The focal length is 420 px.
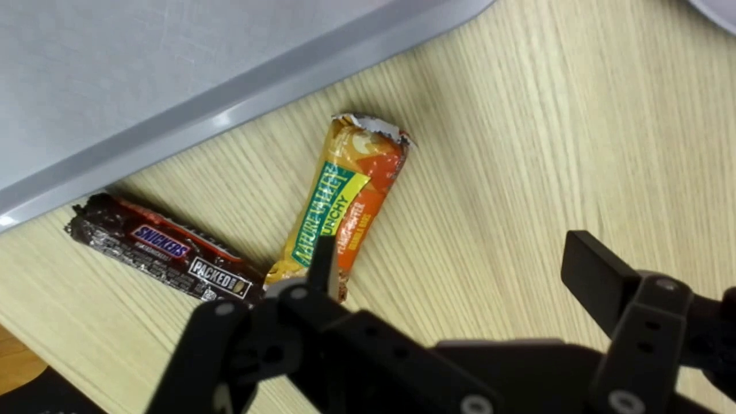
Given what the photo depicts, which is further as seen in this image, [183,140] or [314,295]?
[183,140]

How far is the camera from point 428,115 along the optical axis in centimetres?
22.4

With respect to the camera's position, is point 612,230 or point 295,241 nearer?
point 295,241

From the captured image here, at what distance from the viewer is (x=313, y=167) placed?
0.24 m

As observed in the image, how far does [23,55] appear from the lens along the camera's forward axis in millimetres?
210

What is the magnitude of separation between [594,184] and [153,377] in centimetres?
34.7

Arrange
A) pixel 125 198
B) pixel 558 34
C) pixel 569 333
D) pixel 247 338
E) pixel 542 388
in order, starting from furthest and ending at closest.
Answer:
pixel 569 333
pixel 125 198
pixel 558 34
pixel 247 338
pixel 542 388

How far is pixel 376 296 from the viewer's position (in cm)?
28.7

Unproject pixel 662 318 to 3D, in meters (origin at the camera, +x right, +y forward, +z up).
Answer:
(0.063, 0.092, -0.025)

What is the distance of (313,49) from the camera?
201mm

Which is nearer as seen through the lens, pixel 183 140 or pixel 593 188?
pixel 183 140

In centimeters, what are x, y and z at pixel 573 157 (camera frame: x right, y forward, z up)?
(11.3, 23.4, 2.5)

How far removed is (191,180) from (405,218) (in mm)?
128

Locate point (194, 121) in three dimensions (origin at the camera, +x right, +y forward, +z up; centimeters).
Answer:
(-8.9, 21.0, 4.0)

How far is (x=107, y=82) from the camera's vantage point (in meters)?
0.22

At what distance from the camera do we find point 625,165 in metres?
0.24

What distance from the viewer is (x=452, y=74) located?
0.21 m

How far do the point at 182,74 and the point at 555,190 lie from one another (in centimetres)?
21.3

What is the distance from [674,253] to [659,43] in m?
0.14

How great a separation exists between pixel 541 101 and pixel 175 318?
10.92 inches

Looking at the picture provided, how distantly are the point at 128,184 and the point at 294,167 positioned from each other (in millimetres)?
100

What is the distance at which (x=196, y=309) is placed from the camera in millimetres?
105

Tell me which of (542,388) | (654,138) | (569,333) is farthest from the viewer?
(569,333)
